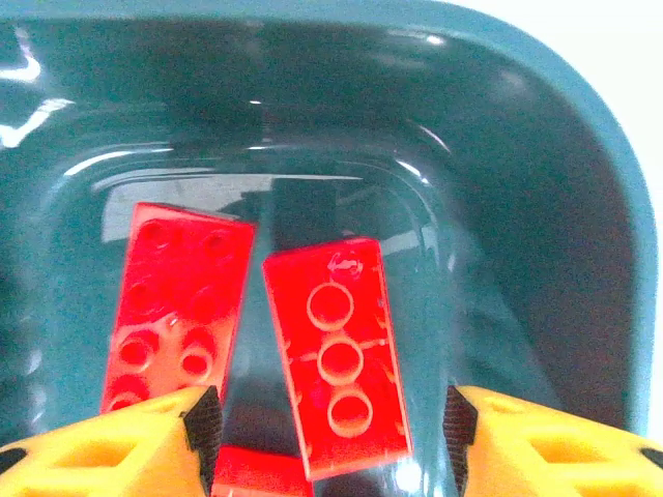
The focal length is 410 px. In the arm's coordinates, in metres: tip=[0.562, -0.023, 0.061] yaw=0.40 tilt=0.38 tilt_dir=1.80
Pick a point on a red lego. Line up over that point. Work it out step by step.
Red lego: at (337, 351)
Spot straight below the gripper: (328, 372)
Gap right in the image ≈ 0.002 m
Gap up in the image ≈ 0.006 m
Image right, in the arm's axes = (cos(yaw), sin(yaw)) = (cos(0.40), sin(0.40)) = (0.921, 0.389)
Image up, in the arm's axes = (-sin(yaw), cos(yaw)) = (-0.389, 0.921)
Move = gap right * image right + gap up * image up = 0.002 * (0.921, 0.389) + 0.006 * (-0.389, 0.921) = (0.000, 0.006) m
New position = tip + move = (0.562, -0.023) + (0.000, 0.006) = (0.562, -0.017) m
Distance to move = sqrt(0.000^2 + 0.006^2) = 0.006 m
Lined up before the move (within 0.02 m)? 0.006 < 0.02, so yes
